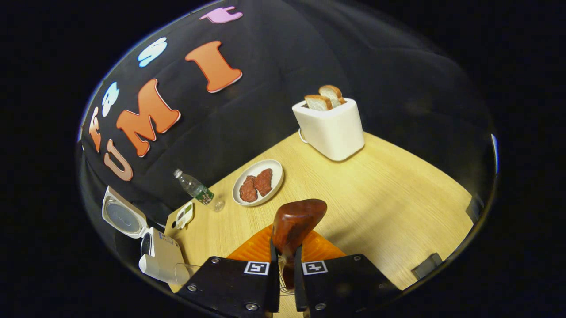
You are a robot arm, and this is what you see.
I'd like to know which is nearer the camera: the wooden spoon near (294, 227) or point (227, 239). -> wooden spoon near (294, 227)
Along the viewing direction, how far away is point (228, 229) in millimetres? Digits only. -> 364
In this picture, how far from the camera is point (203, 84) in millimetres? Digits only. -> 429
Quick check: how far is the wooden spoon near (294, 227) from point (203, 84) in millimetres? Digits only. -> 642
Give the 3D distance separating point (227, 239) and point (342, 144). [millimetres] Digits only. -> 435
Work out which of point (213, 189) and point (355, 140) is closer to the camera. -> point (355, 140)
Find the depth of point (342, 144). [millimetres] Digits only. -> 323
How far into the scene is point (322, 91), counting from the camera in millimetres? Digits only. -> 331
